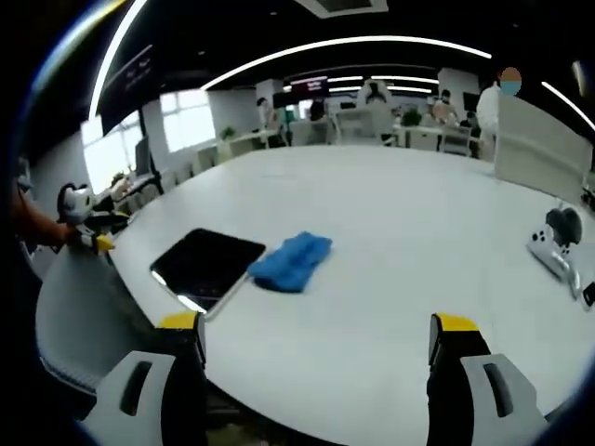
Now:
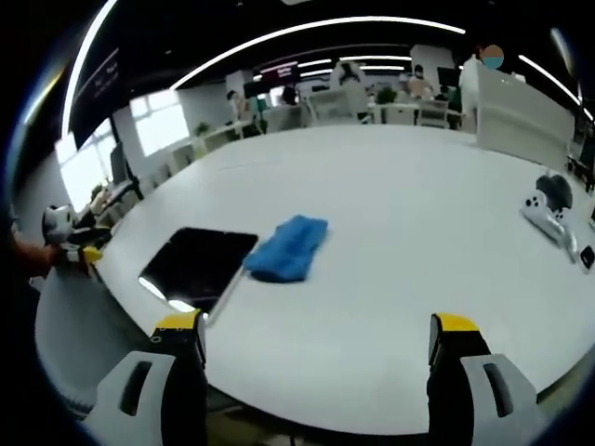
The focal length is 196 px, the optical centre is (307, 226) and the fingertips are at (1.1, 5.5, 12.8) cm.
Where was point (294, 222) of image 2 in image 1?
[300, 238]
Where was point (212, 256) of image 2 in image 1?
[221, 259]
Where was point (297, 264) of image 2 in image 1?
[298, 277]
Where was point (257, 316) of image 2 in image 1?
[254, 319]
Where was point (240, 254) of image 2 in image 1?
[247, 260]
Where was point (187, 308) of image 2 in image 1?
[192, 305]
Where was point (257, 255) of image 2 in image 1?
[262, 263]
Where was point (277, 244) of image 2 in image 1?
[281, 256]
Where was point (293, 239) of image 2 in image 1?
[297, 253]
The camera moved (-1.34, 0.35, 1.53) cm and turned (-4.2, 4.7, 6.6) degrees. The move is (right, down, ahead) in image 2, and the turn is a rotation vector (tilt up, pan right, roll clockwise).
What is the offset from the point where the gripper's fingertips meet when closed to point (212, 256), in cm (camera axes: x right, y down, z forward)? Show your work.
In image 1: (221, 259)
Lens distortion: small
With the camera's turn undone = (221, 259) rotated by (4.2, -4.7, -6.6) degrees = (206, 256)
Disparity in x = 206 - 212 = -6 px, too small to triangulate
Estimated depth: about 27.7 cm
Right of the camera: about -14.8 cm
Down from the camera: about 4.7 cm
Offset = (right, down, depth) - fingertips = (-14.8, 4.7, 27.7) - (1.1, 5.5, 12.8) = (-15.9, -0.8, 14.9) cm
Is that point where the fingertips would close? no
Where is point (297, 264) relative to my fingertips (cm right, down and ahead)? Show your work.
In image 1: (298, 277)
Lens distortion: too large to triangulate
Estimated depth: about 22.9 cm
Right of the camera = (x - centre x) * depth / focal length = (297 - 307) * 22.9 / 196 = -1.2 cm
Down from the camera = (y - centre y) * depth / focal length = (264 - 226) * 22.9 / 196 = 4.4 cm
Offset = (right, down, depth) - fingertips = (-1.2, 4.4, 22.9) - (1.1, 5.5, 12.8) = (-2.3, -1.1, 10.1) cm
Is that point where the fingertips would close? no
